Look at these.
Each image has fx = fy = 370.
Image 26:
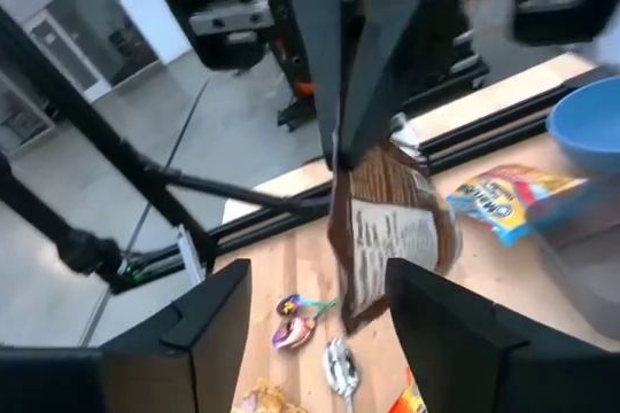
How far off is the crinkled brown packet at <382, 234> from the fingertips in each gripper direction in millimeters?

right by 24 / up by 2 / forward by 21

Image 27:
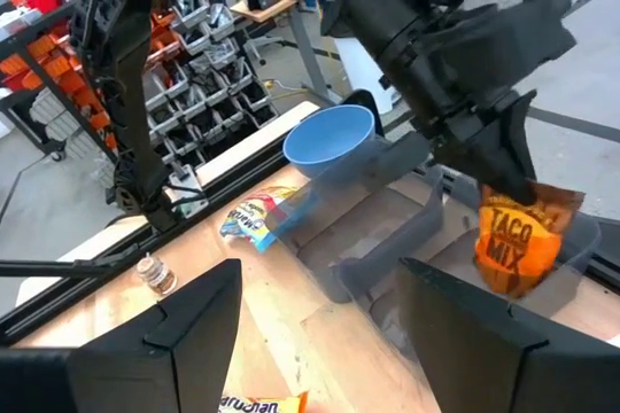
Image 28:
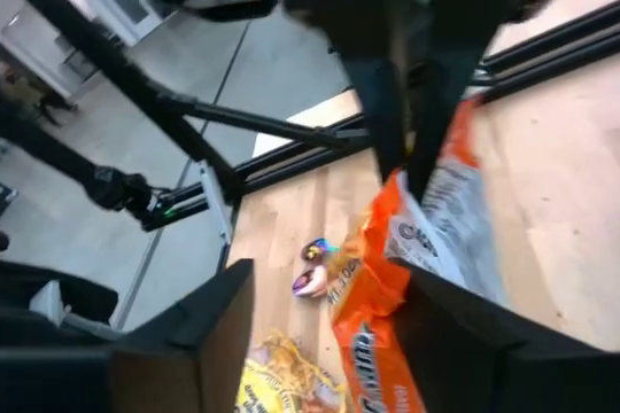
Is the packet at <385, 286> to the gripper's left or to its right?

right

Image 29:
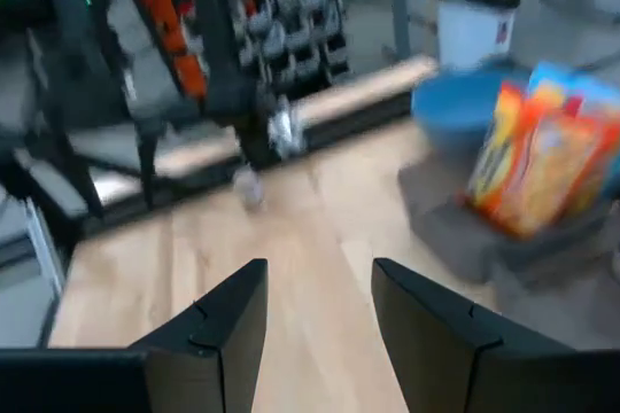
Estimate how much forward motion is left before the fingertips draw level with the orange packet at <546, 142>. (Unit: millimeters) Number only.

263

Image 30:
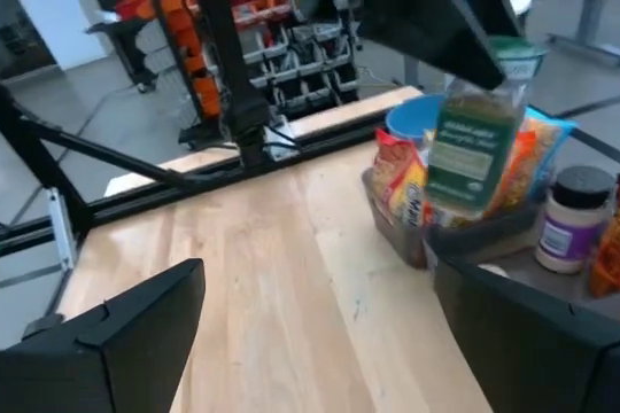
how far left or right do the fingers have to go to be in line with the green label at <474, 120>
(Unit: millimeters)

right by 101

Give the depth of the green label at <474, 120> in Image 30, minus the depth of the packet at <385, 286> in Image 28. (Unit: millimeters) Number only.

117

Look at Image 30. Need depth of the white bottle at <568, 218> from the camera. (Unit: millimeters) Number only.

359

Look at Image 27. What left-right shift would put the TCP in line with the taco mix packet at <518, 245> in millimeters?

right by 181

